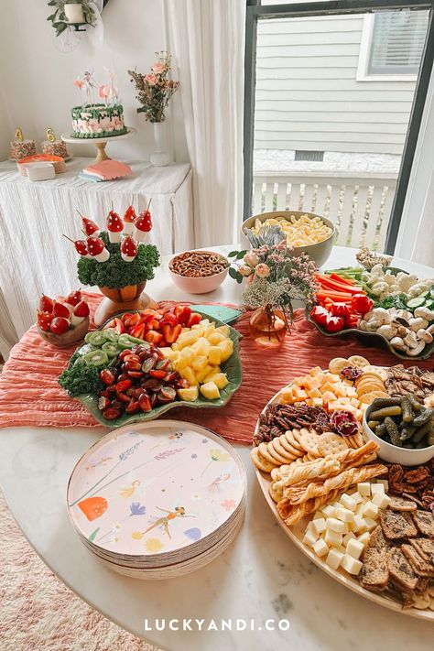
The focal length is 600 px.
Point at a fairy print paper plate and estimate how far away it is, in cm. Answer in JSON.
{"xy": [157, 493], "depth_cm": 95.2}
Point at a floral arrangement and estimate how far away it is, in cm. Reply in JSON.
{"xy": [274, 275], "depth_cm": 124.1}
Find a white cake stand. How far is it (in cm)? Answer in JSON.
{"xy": [98, 142], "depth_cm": 216.6}
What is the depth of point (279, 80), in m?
2.552
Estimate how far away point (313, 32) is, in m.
2.418
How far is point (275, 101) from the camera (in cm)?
261.6
